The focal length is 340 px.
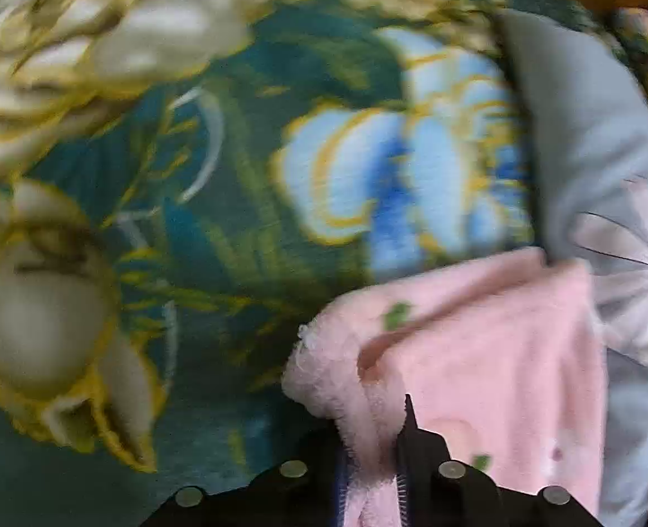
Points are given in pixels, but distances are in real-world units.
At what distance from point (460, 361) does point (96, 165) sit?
17.3 centimetres

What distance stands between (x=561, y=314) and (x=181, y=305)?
0.180m

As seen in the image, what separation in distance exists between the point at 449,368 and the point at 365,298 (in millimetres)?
47

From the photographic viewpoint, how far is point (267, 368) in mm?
127

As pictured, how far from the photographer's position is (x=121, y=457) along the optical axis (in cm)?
9.6

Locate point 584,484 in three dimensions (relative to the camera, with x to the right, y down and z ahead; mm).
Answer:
(165, 137, 136)

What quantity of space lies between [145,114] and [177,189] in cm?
4.3

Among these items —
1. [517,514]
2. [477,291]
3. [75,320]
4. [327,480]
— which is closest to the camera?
[517,514]

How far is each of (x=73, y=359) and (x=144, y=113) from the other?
0.345 ft

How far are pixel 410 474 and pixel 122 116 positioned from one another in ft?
0.566

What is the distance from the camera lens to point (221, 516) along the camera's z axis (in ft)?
0.193

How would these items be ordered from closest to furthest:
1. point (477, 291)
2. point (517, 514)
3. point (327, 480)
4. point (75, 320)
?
point (517, 514)
point (327, 480)
point (75, 320)
point (477, 291)

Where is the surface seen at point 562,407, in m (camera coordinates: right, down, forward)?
(0.133, 0.078, 0.145)

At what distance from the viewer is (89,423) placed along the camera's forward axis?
0.095m

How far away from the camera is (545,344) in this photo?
0.472 feet

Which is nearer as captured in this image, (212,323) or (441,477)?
(441,477)

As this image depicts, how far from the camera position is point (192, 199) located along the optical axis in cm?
13.0

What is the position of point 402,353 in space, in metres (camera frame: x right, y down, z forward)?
(0.028, 0.032, 0.116)

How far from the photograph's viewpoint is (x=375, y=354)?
117 millimetres

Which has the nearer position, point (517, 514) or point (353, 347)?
point (517, 514)

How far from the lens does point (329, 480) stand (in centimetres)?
7.5

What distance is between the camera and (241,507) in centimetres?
6.2
